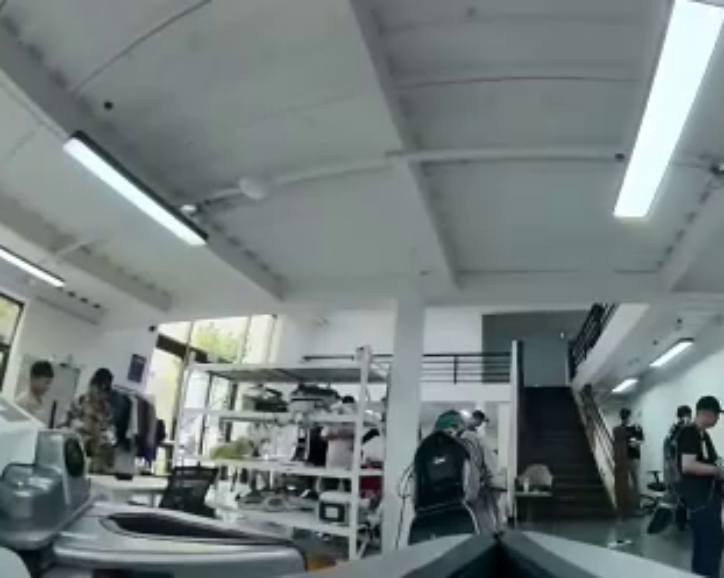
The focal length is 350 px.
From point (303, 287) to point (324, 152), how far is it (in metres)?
1.98

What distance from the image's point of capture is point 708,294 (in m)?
2.23

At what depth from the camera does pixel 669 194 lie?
71.31 inches

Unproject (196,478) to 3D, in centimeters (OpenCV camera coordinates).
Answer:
(-142.5, 142.2, 268.2)

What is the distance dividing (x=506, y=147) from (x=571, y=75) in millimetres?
552

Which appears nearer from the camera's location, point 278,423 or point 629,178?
point 629,178

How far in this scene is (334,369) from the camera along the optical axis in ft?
9.87

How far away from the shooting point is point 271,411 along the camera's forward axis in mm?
3186

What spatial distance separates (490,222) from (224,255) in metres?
2.38

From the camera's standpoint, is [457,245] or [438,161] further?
[457,245]

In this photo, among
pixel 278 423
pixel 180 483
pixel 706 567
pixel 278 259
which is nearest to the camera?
pixel 706 567

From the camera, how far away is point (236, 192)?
9.185 ft

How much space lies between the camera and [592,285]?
2.81m

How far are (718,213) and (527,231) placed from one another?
56.70 inches

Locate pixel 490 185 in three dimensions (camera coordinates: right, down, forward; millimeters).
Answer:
(820, -730, 2301)

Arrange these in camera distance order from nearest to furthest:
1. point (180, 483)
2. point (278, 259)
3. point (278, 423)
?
point (180, 483), point (278, 423), point (278, 259)

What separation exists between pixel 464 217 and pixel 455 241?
32.3 cm

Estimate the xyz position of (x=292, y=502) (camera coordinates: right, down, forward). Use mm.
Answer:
(-717, 1791, 2864)

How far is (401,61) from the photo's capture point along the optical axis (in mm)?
1702

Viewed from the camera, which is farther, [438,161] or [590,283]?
[590,283]

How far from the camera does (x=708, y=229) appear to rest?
170.5 cm

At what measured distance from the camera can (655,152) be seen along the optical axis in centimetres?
121.2

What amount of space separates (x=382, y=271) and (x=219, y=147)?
1.82m
